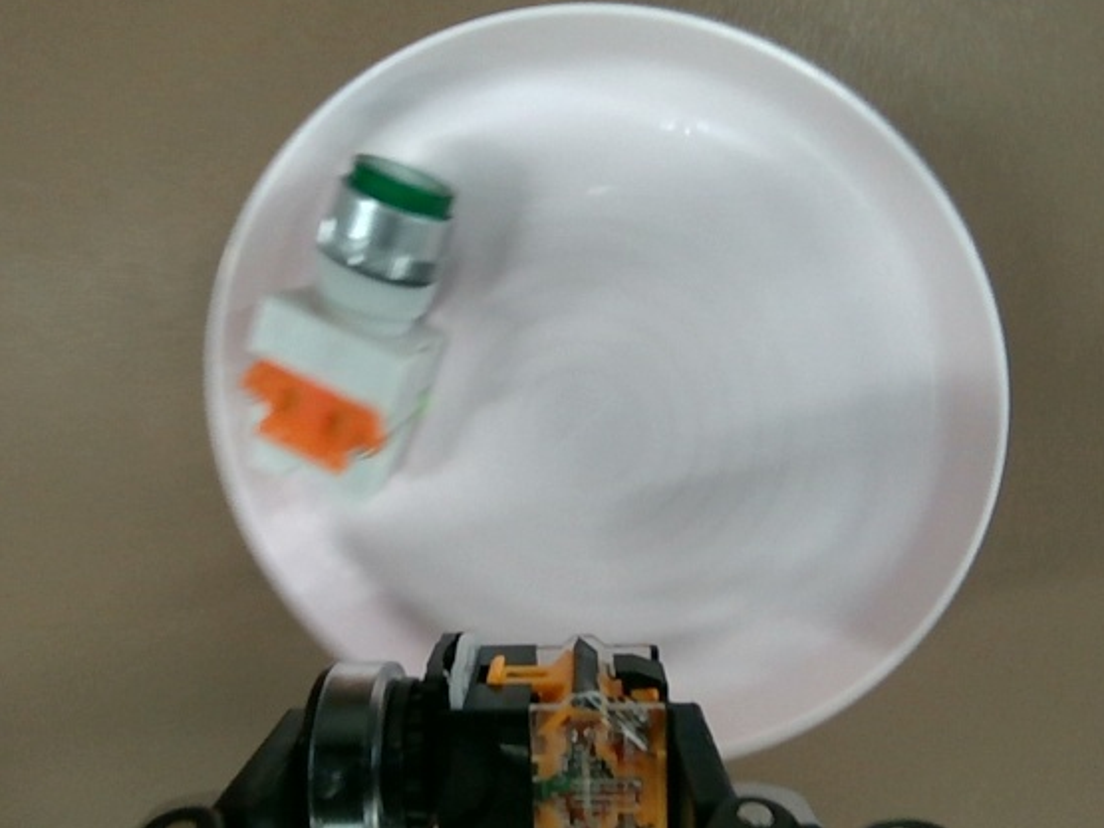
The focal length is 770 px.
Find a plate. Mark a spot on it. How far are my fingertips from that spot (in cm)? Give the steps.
Where the fingertips would meet: at (491, 733), depth ≈ 16.4 cm
Plate: at (711, 435), depth ≈ 18.8 cm
Ahead = object depth − fingertip depth = 18.8 − 16.4 = 2.4 cm
Right of the fingertips ≈ 5.2 cm
Down from the fingertips ≈ -6.4 cm
Straight-line distance = √(ahead² + right² + down²) = √(2.4² + 5.2² + (-6.4)²) = 8.6 cm
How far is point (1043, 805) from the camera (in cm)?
20.9
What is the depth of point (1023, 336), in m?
0.168
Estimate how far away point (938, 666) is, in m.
0.201
